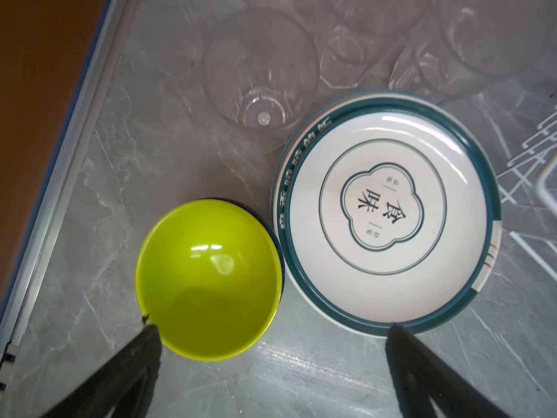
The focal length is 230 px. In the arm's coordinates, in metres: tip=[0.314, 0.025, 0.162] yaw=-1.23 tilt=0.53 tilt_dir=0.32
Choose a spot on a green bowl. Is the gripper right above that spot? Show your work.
Green bowl: at (210, 260)
Where the gripper would land: (271, 283)
Error right in the picture ≈ -0.054 m
Error up in the picture ≈ 0.012 m
Picture right, in the arm's axes = (cos(yaw), sin(yaw)) = (cos(-1.23), sin(-1.23)) = (0.334, -0.942)
Picture up, in the arm's axes = (-sin(yaw), cos(yaw)) = (0.942, 0.334)
Move = error right × picture right + error up × picture up = -0.054 × (0.334, -0.942) + 0.012 × (0.942, 0.334) = (-0.007, 0.055) m
New position = tip + move = (0.314, 0.025) + (-0.007, 0.055) = (0.307, 0.080) m
Length of the move = √((-0.007)² + 0.055²) = 0.055 m
Lined up (within 0.02 m)? 0.055 ≥ 0.02, so no
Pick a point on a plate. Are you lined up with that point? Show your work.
Plate: at (386, 216)
Where the gripper would land: (271, 283)
Error right in the picture ≈ 0.108 m
Error up in the picture ≈ 0.048 m
Picture right, in the arm's axes = (cos(yaw), sin(yaw)) = (cos(-1.23), sin(-1.23)) = (0.334, -0.942)
Picture up, in the arm's axes = (-sin(yaw), cos(yaw)) = (0.942, 0.334)
Move = error right × picture right + error up × picture up = 0.108 × (0.334, -0.942) + 0.048 × (0.942, 0.334) = (0.081, -0.086) m
New position = tip + move = (0.314, 0.025) + (0.081, -0.086) = (0.395, -0.061) m
Length of the move = √(0.081² + (-0.086)²) = 0.118 m
Lined up (within 0.02 m)? 0.118 ≥ 0.02, so no
